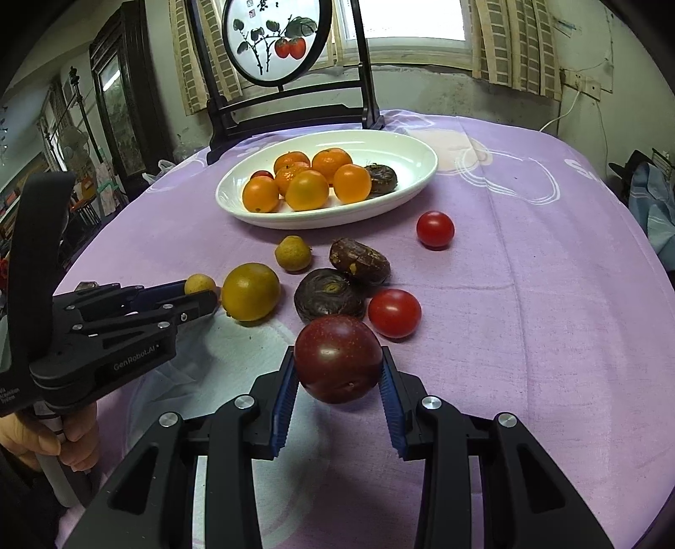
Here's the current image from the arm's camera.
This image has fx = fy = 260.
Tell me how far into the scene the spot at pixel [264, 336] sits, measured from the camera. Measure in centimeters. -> The depth is 16.4 cm.
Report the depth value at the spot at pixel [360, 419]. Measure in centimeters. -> It's about 12.2 cm away.
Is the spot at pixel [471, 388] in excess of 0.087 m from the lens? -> Yes
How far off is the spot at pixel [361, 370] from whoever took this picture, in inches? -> The spot at pixel [361, 370] sits about 3.8 in away.
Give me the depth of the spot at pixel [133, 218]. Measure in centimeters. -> 34.7 cm.
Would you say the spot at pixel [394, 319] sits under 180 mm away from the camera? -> Yes
